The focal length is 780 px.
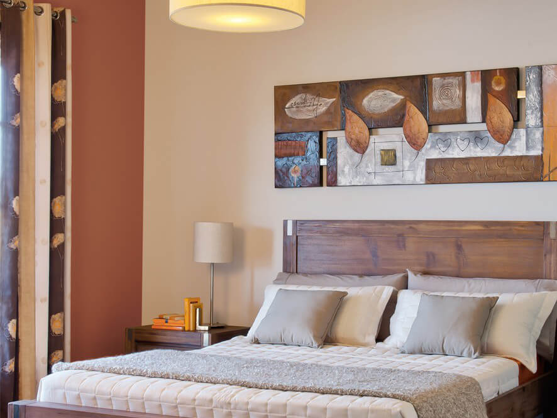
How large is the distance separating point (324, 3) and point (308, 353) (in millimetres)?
2353

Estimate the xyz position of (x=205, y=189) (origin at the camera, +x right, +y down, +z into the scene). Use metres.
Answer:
(-0.51, -0.14, 5.39)

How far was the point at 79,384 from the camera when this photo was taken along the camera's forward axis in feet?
10.5

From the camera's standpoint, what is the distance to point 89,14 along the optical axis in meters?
5.06

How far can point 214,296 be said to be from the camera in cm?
532

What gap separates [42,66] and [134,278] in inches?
66.3

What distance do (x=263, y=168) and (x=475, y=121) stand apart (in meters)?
1.43

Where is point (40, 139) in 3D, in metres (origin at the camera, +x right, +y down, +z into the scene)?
(-1.37, -0.40, 4.45)

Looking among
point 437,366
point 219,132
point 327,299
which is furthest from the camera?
point 219,132

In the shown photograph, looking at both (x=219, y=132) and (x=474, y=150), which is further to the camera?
(x=219, y=132)

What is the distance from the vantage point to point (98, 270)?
512 centimetres

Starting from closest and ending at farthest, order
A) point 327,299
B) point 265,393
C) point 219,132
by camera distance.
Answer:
point 265,393
point 327,299
point 219,132

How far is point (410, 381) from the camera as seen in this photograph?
3.08 meters

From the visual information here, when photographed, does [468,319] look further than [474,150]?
No

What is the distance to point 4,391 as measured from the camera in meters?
4.22

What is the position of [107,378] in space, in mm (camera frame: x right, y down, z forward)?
(-709, 703, 3213)

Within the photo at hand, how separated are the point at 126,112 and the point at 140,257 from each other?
1026mm

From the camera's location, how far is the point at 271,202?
5156 mm

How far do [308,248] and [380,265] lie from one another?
0.49 m

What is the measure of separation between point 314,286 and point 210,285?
0.80 m

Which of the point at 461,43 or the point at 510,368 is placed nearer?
the point at 510,368

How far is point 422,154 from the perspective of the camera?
4680 mm

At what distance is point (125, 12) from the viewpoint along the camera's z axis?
5.39 m
